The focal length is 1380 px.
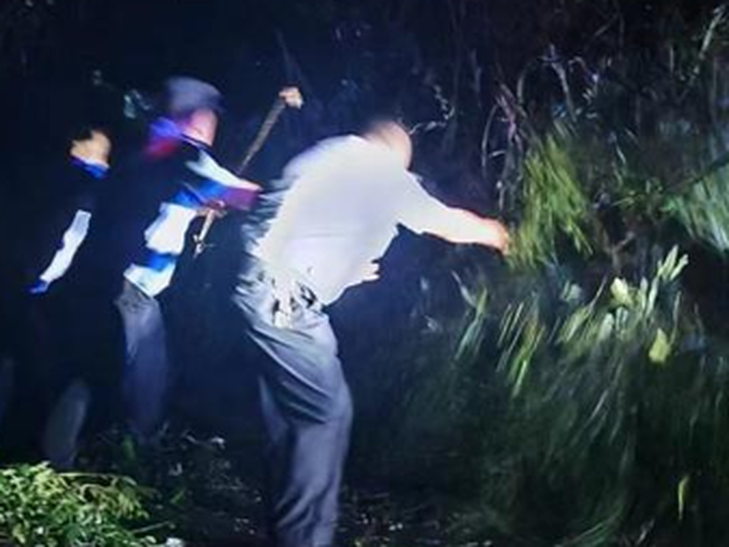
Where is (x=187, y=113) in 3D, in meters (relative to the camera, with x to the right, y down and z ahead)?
(-0.70, -0.64, 5.60)

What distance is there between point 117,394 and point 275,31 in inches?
84.0

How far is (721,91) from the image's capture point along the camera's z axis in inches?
216

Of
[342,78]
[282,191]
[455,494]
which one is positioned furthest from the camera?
[342,78]

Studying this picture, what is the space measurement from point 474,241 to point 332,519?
114cm

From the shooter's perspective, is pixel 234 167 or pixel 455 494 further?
pixel 234 167

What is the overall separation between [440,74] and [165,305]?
1.84m

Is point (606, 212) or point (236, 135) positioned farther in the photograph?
point (236, 135)

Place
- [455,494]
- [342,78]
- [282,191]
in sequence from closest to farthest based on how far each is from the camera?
[282,191] → [455,494] → [342,78]

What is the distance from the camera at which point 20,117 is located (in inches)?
345

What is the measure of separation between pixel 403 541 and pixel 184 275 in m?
2.31

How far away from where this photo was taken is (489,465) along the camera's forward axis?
561 cm

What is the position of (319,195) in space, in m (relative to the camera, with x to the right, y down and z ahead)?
(-0.15, -0.27, 4.85)

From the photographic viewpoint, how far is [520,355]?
5.69m

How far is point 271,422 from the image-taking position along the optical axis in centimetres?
515

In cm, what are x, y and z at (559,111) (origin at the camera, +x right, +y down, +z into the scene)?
(88, -73, 613)

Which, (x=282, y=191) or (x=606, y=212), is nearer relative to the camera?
(x=282, y=191)

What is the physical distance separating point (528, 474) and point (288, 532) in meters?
1.03

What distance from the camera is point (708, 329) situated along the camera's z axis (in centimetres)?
540

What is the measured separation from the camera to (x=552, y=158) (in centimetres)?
595

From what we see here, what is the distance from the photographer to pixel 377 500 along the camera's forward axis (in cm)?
585

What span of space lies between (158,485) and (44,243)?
262 cm

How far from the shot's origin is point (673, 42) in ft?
19.5
